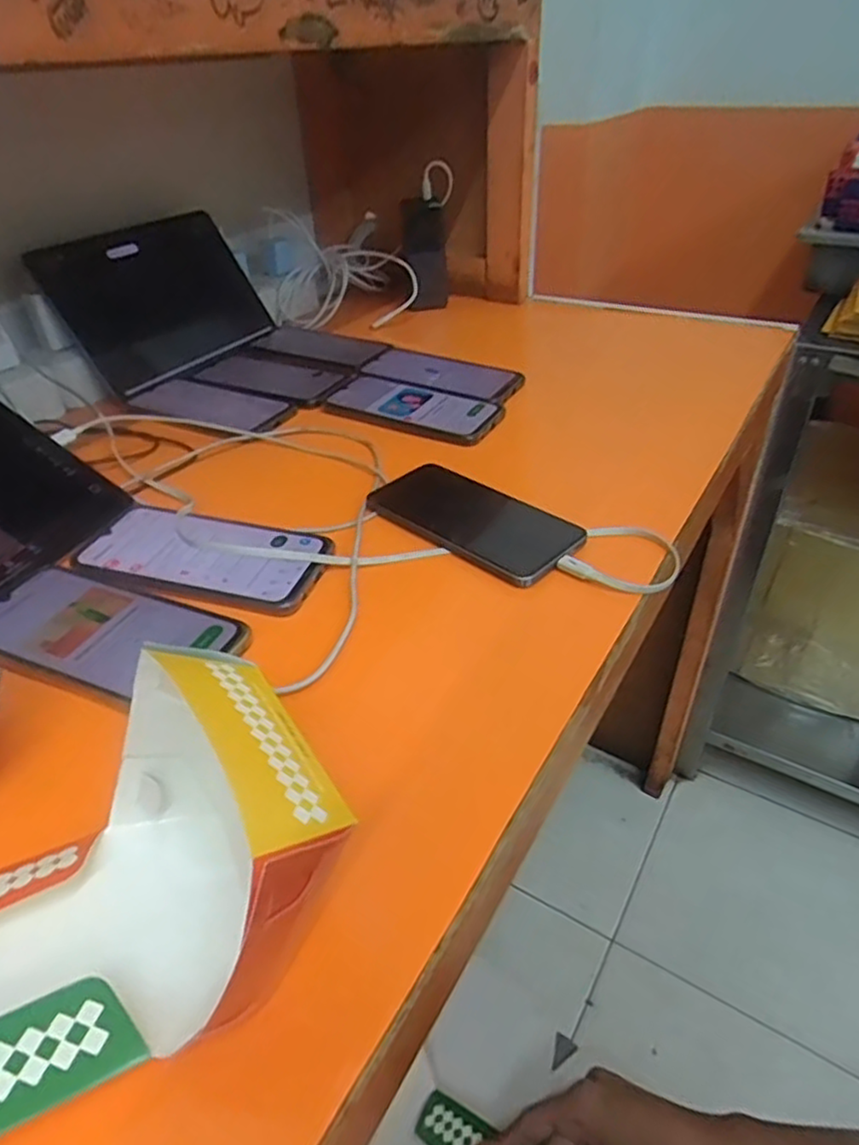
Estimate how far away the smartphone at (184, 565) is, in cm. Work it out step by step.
Edges: (92, 540), (318, 578)
Physical size across the view ≈ 16.2 cm
Size in the image = √((318 - 92)² + (578 - 540)²) = 229 px
Focal length ≈ 680 px
Depth = focal length · physical size / size in the image = 680 · 16.2 / 229 = 48.1 cm
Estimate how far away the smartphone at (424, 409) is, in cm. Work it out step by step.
Edges: (333, 393), (492, 428)
Physical size across the view ≈ 16.3 cm
Size in the image = √((492 - 333)² + (428 - 393)²) = 163 px
Depth = focal length · physical size / size in the image = 680 · 16.3 / 163 = 68.0 cm
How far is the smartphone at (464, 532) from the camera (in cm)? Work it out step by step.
Edges: (383, 484), (558, 563)
Physical size across the view ≈ 14.5 cm
Size in the image = √((558 - 383)² + (563 - 484)²) = 192 px
Depth = focal length · physical size / size in the image = 680 · 14.5 / 192 = 51.4 cm
